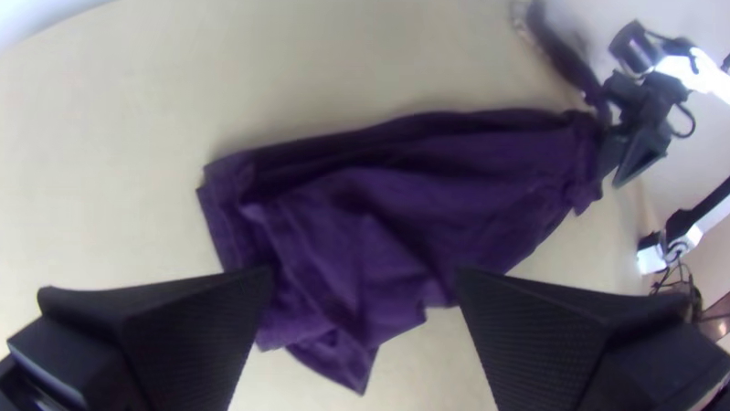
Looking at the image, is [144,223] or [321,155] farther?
[321,155]

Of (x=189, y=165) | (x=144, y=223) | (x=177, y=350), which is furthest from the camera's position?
(x=189, y=165)

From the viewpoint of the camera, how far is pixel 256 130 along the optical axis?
23.3 cm

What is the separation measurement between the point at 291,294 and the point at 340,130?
0.144 m

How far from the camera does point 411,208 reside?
23.6 centimetres

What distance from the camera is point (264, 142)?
232 millimetres

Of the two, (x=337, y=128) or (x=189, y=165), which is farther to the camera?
(x=337, y=128)

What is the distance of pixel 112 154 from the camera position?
0.179m

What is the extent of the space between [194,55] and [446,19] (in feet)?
1.209

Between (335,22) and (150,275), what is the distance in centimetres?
31.2

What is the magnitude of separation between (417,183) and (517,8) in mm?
602

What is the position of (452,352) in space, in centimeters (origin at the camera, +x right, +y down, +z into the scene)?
(7.2, 12.1, 23.4)

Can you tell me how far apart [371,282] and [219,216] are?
108 millimetres

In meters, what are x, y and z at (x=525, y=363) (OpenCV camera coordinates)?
(0.041, 0.041, 0.066)

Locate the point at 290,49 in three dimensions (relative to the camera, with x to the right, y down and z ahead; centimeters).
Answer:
(-7.3, -15.1, 27.4)

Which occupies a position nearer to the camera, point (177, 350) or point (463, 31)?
point (177, 350)

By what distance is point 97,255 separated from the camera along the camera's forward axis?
15.4 cm

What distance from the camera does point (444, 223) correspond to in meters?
0.247

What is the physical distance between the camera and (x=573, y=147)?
33.7 cm

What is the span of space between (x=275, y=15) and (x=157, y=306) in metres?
0.330

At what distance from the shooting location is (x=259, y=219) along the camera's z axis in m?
0.192

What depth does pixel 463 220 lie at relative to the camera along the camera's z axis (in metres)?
0.254

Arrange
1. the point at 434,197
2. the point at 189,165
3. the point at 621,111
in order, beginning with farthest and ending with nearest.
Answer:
1. the point at 621,111
2. the point at 434,197
3. the point at 189,165
